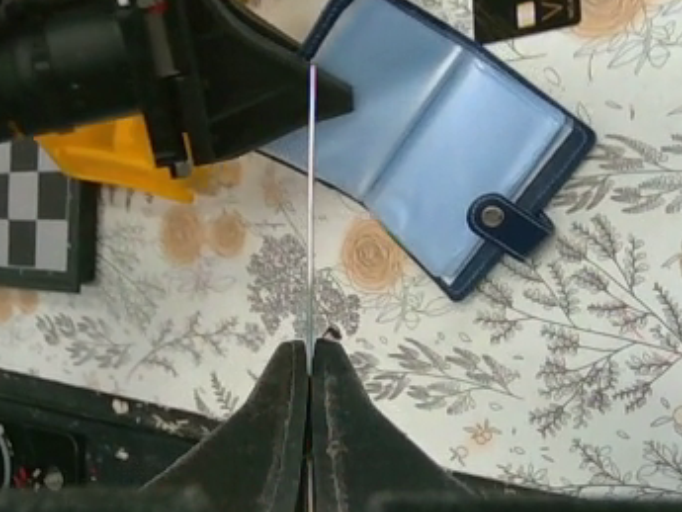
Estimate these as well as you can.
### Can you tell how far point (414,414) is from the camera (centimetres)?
~40.9 cm.

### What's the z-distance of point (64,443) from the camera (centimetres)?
~56.6 cm.

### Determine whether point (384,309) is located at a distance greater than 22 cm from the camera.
Yes.

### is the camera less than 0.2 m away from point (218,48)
No.

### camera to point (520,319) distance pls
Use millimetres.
~377 mm.

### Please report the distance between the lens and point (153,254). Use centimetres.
~52.1 cm.

